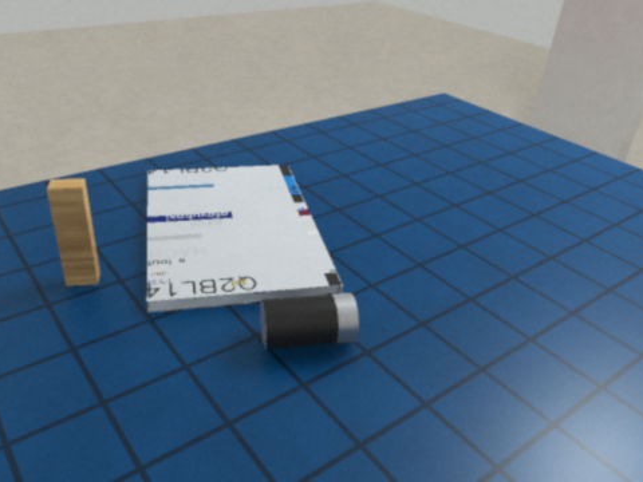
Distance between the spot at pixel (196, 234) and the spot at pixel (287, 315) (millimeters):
146 mm
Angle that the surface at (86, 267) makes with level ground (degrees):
90 deg
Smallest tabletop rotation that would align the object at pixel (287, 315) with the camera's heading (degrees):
75 deg
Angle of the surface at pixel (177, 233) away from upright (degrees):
90 deg
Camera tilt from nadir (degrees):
58 deg
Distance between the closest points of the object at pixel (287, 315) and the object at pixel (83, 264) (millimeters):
130 mm
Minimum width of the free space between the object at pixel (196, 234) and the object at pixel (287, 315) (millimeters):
27 mm
